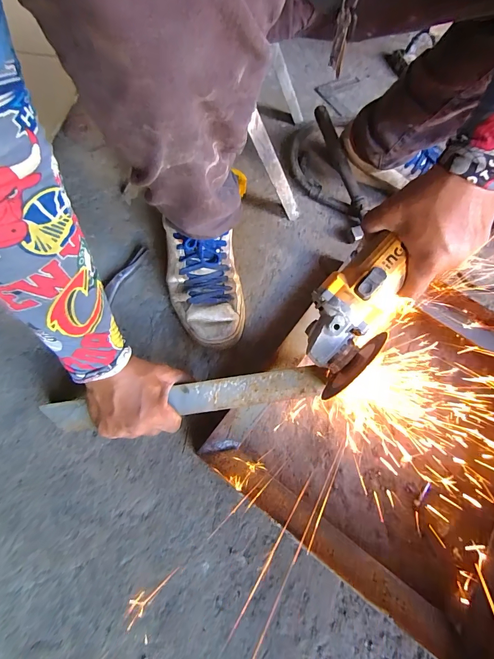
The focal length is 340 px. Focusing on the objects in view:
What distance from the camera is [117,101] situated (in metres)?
0.181

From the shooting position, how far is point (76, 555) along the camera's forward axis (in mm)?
398

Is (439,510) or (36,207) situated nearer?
(36,207)

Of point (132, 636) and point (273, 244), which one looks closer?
point (132, 636)

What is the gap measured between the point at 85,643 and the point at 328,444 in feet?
1.162

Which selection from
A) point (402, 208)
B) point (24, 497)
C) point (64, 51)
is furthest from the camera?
point (24, 497)

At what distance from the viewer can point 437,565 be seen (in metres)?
0.403

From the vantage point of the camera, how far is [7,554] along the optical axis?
0.395m

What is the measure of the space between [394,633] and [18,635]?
1.377 feet

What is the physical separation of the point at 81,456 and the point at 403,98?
2.160 feet

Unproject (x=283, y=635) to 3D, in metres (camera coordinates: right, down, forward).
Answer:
(0.041, 0.343, 0.376)

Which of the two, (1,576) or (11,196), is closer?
(11,196)

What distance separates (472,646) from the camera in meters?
0.339

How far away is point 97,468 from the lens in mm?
435

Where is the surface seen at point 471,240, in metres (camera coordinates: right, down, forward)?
(0.208, -0.082, 0.312)

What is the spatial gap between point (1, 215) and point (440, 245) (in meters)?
0.346

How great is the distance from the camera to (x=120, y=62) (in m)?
0.152

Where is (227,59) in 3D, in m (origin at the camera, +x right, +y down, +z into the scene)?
(-0.010, -0.138, 0.171)

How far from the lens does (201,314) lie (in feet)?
1.582

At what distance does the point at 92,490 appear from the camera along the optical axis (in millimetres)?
425

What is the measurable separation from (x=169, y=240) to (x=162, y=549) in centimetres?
39.8

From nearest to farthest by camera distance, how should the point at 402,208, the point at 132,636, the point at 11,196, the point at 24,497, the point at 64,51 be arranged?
1. the point at 64,51
2. the point at 11,196
3. the point at 402,208
4. the point at 132,636
5. the point at 24,497

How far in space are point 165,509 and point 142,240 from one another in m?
0.416
